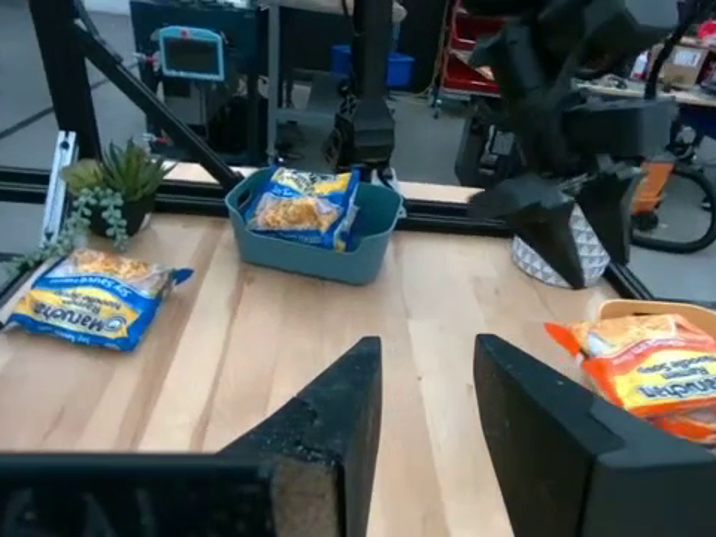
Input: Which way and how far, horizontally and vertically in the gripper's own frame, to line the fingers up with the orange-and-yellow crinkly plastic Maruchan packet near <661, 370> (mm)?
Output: Right 212 millimetres, down 151 millimetres
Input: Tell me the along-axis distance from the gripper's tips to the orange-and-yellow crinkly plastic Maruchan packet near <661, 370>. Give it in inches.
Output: 9.1 inches
